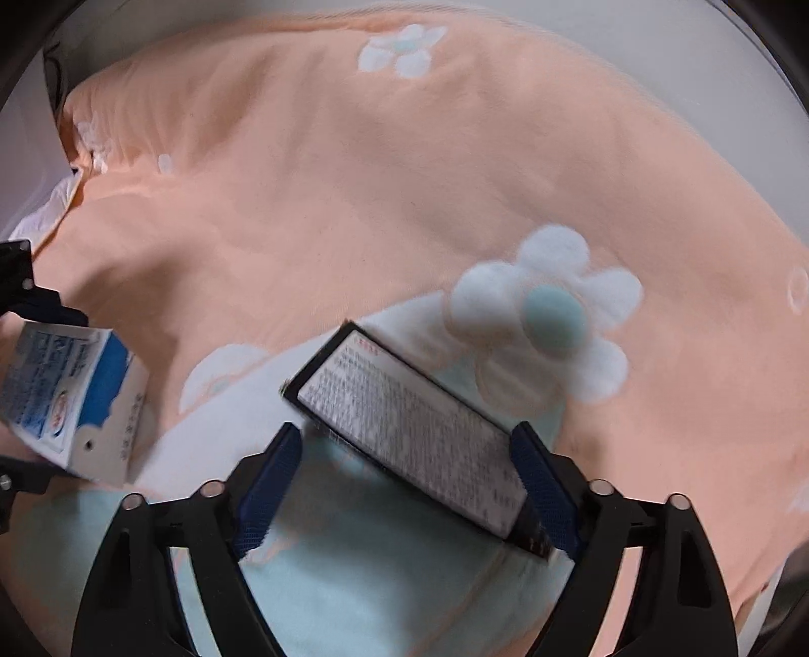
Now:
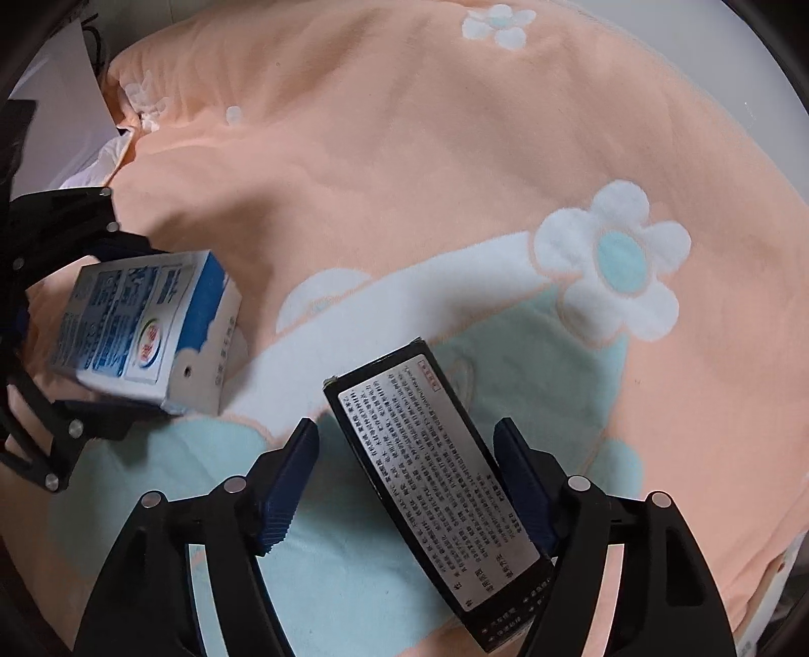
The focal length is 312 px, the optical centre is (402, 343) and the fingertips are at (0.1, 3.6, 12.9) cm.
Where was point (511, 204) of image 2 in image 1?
[420, 261]
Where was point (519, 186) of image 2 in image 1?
[428, 240]
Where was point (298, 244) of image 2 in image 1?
[203, 315]
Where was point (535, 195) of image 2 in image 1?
[447, 250]
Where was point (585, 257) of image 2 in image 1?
[510, 317]
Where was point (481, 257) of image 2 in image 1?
[391, 322]
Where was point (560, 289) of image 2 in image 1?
[480, 355]
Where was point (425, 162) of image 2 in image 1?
[325, 219]
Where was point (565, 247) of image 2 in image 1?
[485, 307]
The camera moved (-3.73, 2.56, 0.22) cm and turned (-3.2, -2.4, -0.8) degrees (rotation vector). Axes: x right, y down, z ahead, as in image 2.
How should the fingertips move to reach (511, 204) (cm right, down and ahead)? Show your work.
Match in image 1: (420, 261)
Lens distortion: too large to triangulate
Depth by eye ~ 14.3 cm
Right of the camera ~ 5.6 cm
Down from the camera ~ -7.2 cm
Offset = (right, down, depth) - fingertips = (5.6, -7.2, 14.3) - (0.1, 3.6, 12.9) = (5.5, -10.8, 1.4) cm
Between the fingers? no
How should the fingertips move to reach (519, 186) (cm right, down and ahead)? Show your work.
Match in image 1: (428, 240)
Lens distortion: too large to triangulate
Depth by eye ~ 13.9 cm
Right of the camera ~ 6.1 cm
Down from the camera ~ -8.1 cm
Offset = (right, down, depth) - fingertips = (6.1, -8.1, 13.9) - (0.1, 3.6, 12.9) = (6.0, -11.7, 1.0) cm
Between the fingers? no
